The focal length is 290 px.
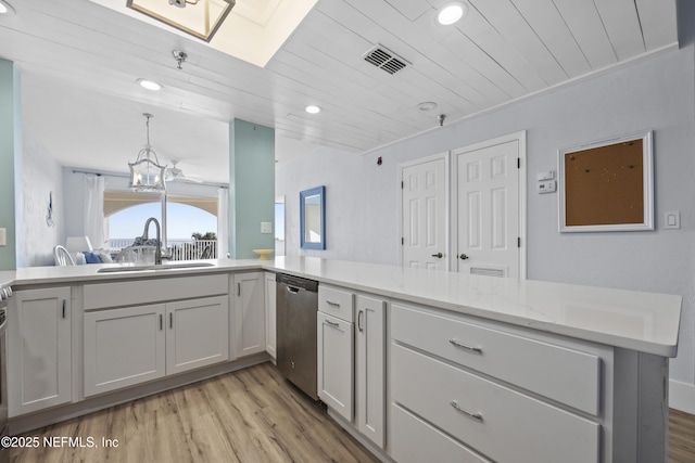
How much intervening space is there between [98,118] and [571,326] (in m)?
4.81

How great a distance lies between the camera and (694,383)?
1803mm

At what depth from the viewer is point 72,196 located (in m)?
6.32

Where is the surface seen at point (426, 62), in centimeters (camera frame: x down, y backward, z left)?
(-114, -193, -53)

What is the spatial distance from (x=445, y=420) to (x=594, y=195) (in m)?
2.08

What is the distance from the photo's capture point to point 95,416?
1771 mm

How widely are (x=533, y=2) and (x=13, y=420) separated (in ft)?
11.7

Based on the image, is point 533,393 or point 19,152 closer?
point 533,393

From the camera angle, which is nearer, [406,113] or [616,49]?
[616,49]

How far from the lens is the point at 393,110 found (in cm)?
268

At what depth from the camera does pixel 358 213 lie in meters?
4.27

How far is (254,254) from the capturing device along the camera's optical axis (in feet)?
9.98

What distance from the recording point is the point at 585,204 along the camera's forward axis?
219 cm

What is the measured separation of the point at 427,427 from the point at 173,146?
203 inches

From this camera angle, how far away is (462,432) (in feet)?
3.34

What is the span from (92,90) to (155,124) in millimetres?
1118

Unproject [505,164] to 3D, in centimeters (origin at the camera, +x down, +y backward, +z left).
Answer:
(-62, -266, -146)

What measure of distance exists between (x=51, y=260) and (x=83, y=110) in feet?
11.7

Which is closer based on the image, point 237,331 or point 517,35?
point 517,35

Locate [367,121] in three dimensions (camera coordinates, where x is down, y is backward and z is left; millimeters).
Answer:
(-1133, -2965, -207)

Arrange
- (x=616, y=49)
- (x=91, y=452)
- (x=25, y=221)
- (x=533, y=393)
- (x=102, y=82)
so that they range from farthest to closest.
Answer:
(x=25, y=221), (x=102, y=82), (x=616, y=49), (x=91, y=452), (x=533, y=393)

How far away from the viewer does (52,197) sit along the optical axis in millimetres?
5258

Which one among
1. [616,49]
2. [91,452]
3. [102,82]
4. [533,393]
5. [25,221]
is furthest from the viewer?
[25,221]
